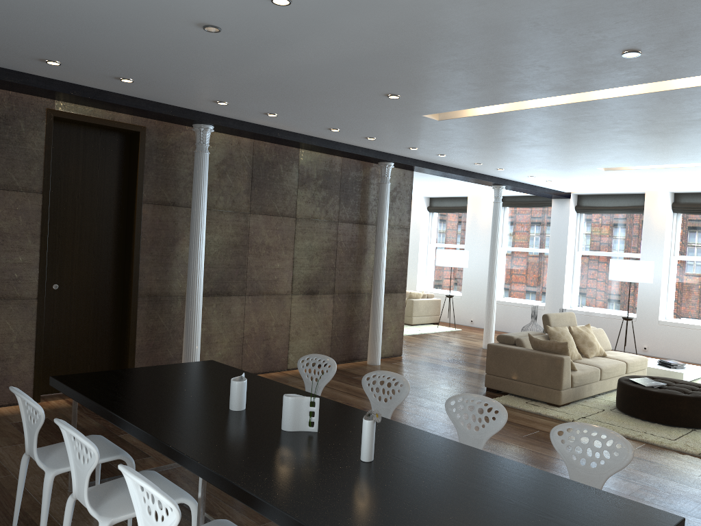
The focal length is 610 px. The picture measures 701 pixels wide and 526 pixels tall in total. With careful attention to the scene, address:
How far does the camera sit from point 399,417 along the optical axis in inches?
239

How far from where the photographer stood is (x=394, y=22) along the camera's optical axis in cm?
353

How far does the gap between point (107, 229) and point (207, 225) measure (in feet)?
3.59

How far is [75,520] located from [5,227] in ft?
10.3

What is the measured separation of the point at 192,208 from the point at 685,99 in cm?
477

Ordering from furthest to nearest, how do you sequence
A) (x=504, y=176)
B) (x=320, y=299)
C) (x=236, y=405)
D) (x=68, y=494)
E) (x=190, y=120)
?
(x=504, y=176), (x=320, y=299), (x=190, y=120), (x=68, y=494), (x=236, y=405)

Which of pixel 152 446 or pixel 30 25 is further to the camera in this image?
pixel 30 25

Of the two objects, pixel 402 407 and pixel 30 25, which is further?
pixel 402 407

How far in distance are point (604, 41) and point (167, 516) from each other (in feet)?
11.3

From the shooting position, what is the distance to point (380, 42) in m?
3.89

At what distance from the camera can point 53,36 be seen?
4.17 metres

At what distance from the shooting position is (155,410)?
3.30m

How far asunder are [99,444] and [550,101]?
14.4 ft

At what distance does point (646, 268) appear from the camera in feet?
33.2

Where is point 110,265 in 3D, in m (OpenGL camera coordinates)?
(-2.56, -0.03, -6.48)

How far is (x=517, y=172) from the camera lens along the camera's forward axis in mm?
9566

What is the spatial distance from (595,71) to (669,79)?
562 mm

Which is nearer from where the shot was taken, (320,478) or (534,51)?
(320,478)

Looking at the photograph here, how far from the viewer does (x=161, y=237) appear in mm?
6614

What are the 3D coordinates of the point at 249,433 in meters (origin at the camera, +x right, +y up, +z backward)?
(-0.50, -0.84, -3.01)

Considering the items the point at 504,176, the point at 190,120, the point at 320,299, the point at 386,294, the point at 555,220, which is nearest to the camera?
the point at 190,120

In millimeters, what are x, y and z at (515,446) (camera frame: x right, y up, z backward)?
(1462, -1626, -5369)

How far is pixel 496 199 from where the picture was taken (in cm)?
1071
